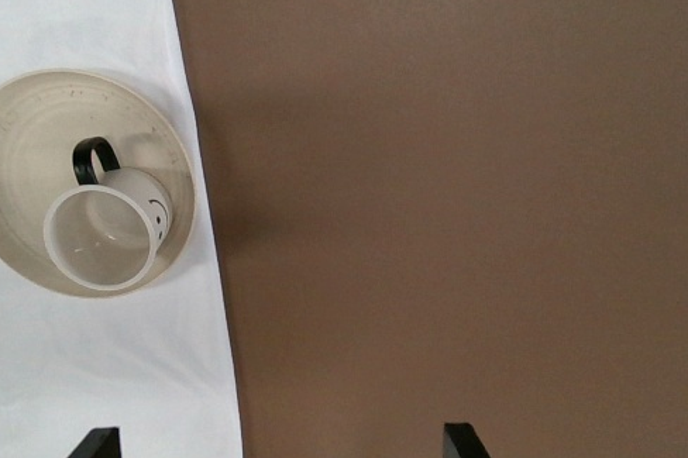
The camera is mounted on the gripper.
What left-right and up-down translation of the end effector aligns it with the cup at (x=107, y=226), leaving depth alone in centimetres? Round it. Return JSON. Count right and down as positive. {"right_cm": -20, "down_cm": -3}
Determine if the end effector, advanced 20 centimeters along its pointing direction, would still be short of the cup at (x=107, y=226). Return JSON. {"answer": true}
